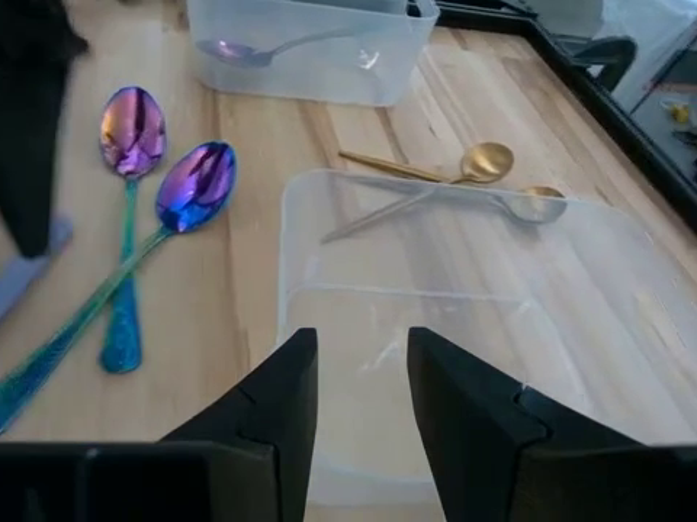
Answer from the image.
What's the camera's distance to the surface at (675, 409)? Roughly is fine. 290 mm
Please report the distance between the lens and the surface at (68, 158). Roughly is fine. 301 mm
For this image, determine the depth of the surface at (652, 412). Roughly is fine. 284 mm
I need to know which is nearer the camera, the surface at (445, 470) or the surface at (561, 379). The surface at (445, 470)
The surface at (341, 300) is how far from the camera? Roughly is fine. 281 mm
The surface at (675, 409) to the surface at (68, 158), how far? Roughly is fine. 412 mm
